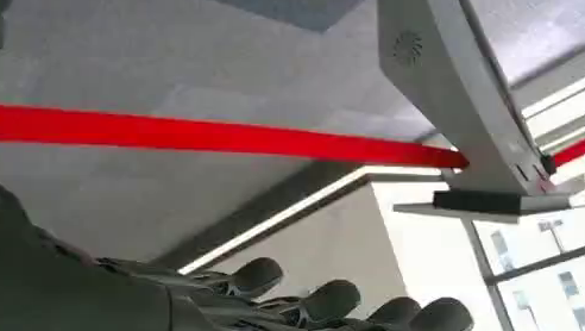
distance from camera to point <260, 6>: 1.8 m
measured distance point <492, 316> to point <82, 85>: 2.7 m
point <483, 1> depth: 2.1 m
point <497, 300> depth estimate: 3.2 m
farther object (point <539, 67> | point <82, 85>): point <539, 67>
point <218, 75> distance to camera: 2.1 m
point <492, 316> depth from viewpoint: 3.2 m
